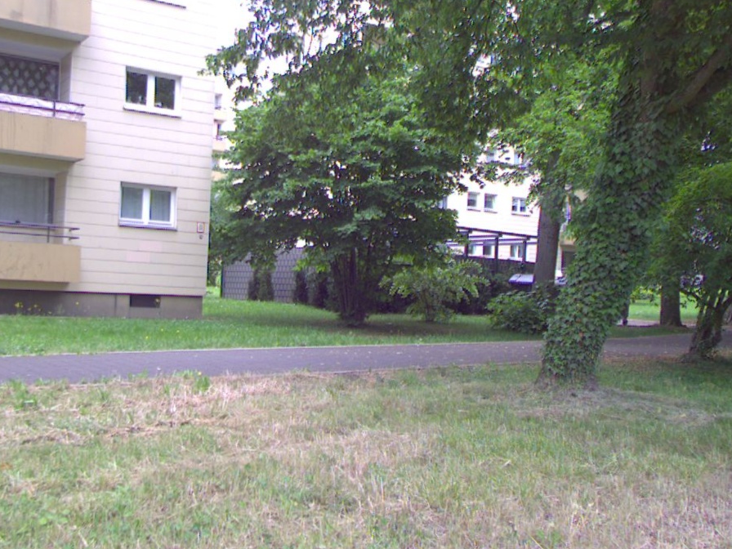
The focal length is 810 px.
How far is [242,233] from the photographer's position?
18899 mm

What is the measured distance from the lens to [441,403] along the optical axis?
779 centimetres

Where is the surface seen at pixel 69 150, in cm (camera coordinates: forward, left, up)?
(1696, 641, 259)

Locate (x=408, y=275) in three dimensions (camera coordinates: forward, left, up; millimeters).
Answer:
(23121, -1147, -33)

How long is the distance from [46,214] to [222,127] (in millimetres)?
5214

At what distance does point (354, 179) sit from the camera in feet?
65.5

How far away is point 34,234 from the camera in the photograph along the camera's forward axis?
1796 cm

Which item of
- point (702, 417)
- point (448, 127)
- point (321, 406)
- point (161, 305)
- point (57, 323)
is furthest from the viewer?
point (161, 305)

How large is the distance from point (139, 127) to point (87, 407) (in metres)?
13.4

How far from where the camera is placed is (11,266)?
1621 centimetres

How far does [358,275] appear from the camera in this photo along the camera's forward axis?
64.3 feet

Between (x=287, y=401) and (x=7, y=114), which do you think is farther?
(x=7, y=114)

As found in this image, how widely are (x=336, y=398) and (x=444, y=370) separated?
3652mm

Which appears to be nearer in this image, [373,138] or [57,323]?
[57,323]

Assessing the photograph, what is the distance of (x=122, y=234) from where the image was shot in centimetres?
1845

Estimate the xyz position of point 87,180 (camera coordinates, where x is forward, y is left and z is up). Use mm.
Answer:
(17939, 6352, 2073)

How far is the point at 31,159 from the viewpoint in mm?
17153

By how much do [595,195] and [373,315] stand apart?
14.3 metres

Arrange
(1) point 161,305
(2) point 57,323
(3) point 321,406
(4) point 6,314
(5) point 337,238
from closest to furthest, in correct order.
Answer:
(3) point 321,406 → (2) point 57,323 → (4) point 6,314 → (5) point 337,238 → (1) point 161,305

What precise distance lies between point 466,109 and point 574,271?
10.3ft

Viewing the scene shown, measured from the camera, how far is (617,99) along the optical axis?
8.59 metres

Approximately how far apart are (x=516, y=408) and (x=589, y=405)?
0.94m

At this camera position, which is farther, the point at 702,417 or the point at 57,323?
the point at 57,323
